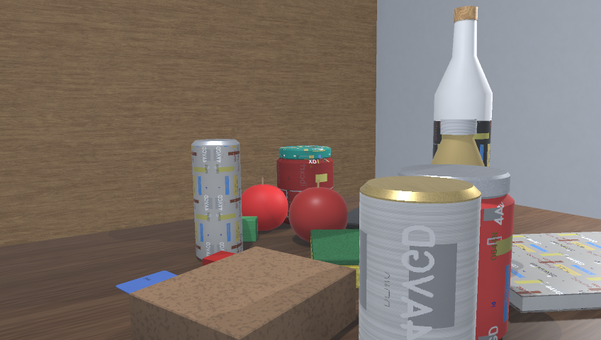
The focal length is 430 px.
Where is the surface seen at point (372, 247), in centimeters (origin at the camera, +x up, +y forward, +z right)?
(-4.2, 23.3, 3.9)

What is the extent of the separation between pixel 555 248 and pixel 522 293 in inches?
5.93

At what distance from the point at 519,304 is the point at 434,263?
0.188m

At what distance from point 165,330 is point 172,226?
37.9 cm

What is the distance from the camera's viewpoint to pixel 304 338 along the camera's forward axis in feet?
0.931

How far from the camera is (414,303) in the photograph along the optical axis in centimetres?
22.1

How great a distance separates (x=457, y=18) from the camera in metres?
0.582

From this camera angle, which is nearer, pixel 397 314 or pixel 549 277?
pixel 397 314

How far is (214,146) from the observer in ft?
1.500

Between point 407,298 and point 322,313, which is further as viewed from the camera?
point 322,313

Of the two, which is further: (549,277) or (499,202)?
(549,277)

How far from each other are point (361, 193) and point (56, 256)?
1.383ft

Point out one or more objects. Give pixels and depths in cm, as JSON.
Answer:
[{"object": "block", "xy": [249, 229], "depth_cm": 55.0}, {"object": "can", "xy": [217, 196], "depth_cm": 46.4}]

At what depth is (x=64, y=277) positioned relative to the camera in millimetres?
439

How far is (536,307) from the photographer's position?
0.351 m

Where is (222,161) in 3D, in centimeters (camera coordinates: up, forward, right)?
(0.9, 46.2, -8.3)

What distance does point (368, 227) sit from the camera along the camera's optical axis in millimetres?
234

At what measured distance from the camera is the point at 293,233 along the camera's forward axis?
59.1 cm
